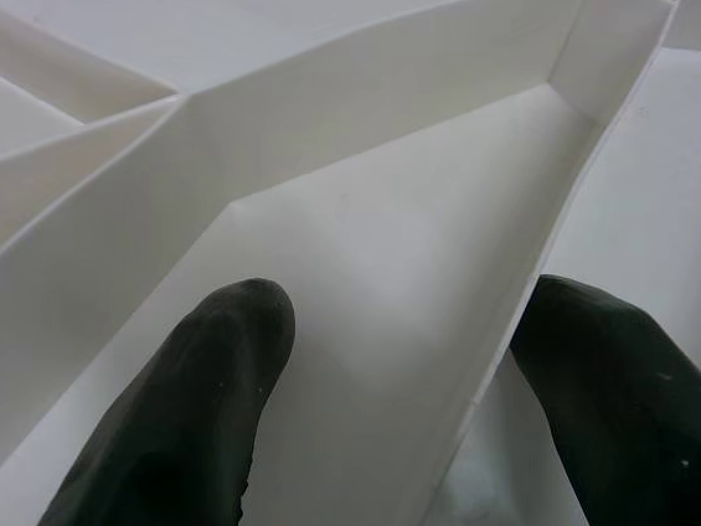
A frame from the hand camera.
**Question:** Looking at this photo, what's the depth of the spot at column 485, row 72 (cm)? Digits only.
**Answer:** 13.1

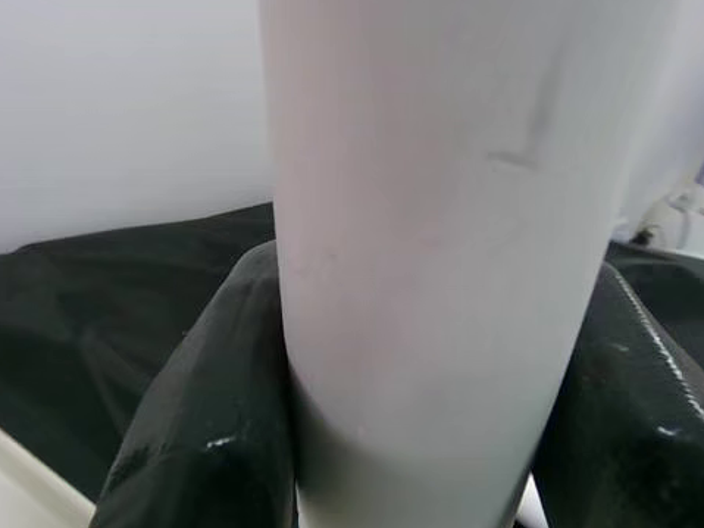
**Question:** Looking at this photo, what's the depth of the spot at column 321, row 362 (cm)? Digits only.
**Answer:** 6.2

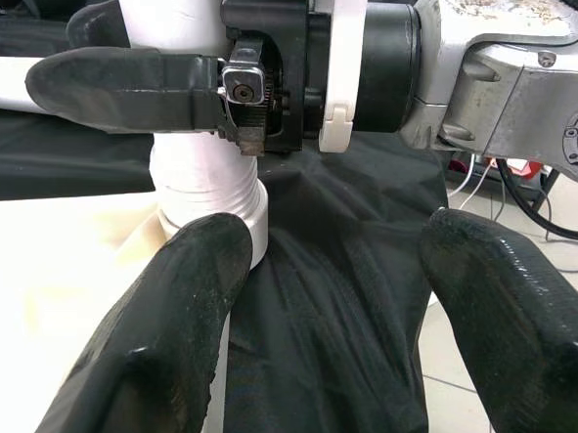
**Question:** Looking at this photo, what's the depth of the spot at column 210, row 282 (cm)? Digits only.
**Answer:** 7.5

